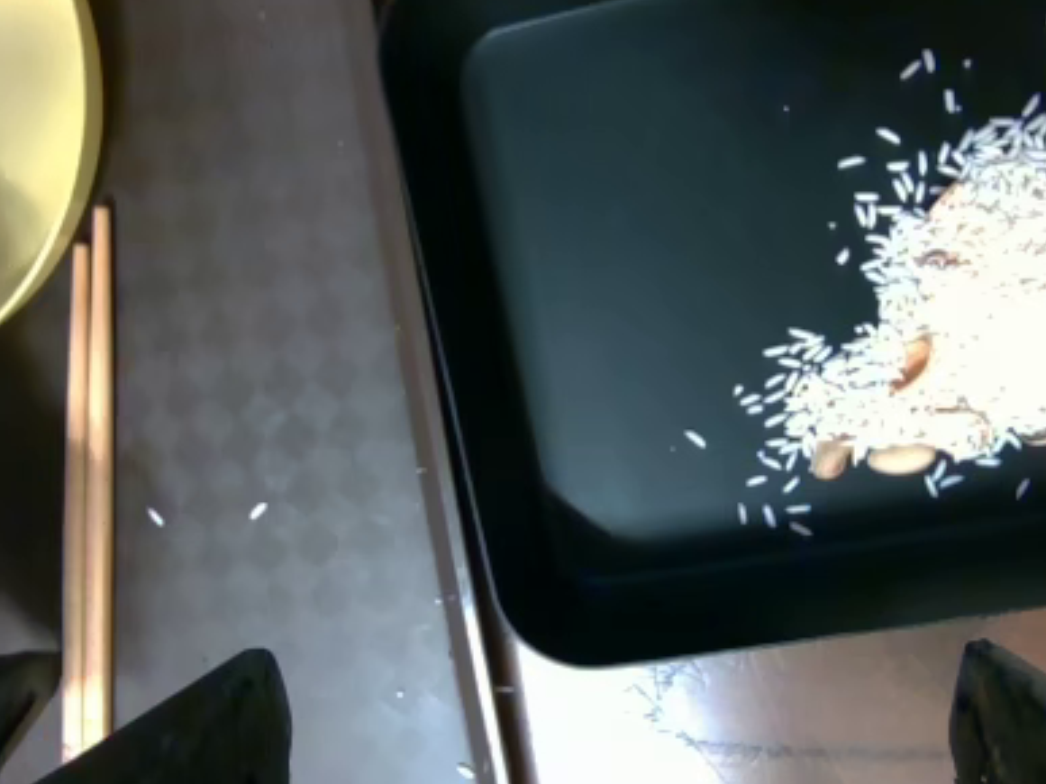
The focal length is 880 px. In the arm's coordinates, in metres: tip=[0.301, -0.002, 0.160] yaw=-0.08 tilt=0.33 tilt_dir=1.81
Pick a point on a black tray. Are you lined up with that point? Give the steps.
Black tray: pixel (644, 66)
Going straight down, the gripper lands at: (665, 454)
Offset right in the image: about -0.007 m
Offset up in the image: about 0.111 m
Image right, in the arm's axes = (cos(yaw), sin(yaw)) = (cos(-0.08), sin(-0.08)) = (0.997, -0.080)
Image up, in the arm's axes = (-sin(yaw), cos(yaw)) = (0.080, 0.997)
Move = offset right * image right + offset up * image up = -0.007 * (0.997, -0.080) + 0.111 * (0.080, 0.997) = (0.002, 0.111) m
Goal = tip + move = (0.301, -0.002) + (0.002, 0.111) = (0.303, 0.109) m
Length of the move = sqrt(0.002^2 + 0.111^2) = 0.111 m
Lined up (within 0.02 m)? 0.111 >= 0.02, so no
